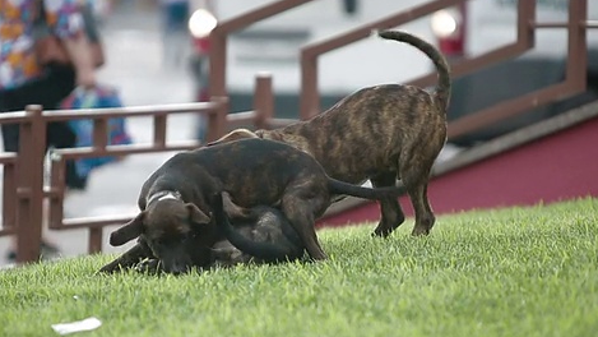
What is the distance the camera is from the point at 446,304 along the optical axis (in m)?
13.0

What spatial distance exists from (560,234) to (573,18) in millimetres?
6430

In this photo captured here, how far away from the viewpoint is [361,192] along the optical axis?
1621 centimetres

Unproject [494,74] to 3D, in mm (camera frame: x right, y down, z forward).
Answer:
(1696, -814, 29322)

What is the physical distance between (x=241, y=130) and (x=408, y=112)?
34.4 inches

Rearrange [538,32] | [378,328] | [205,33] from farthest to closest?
[205,33] > [538,32] > [378,328]

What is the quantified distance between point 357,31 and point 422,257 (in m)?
8.26

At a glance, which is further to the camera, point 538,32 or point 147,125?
point 147,125

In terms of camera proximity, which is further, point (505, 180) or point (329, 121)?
point (505, 180)

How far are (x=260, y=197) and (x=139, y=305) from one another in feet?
8.14

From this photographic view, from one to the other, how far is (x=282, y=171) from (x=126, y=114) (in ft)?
16.8

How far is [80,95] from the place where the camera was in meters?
24.5

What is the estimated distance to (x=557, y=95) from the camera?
23086mm

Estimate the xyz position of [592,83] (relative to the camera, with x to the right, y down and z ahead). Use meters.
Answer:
(2.44, -0.70, 28.05)

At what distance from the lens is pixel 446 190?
23.4m

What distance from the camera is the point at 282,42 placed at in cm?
3254

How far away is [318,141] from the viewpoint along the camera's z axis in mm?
17535

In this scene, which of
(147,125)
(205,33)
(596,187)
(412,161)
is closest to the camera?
(412,161)

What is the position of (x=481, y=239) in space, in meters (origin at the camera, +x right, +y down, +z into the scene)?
(0.90, 0.35, 16.62)

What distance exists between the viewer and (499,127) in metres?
30.1

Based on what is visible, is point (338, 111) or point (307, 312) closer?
point (307, 312)

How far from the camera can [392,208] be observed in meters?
18.3

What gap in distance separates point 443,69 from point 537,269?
4109 millimetres
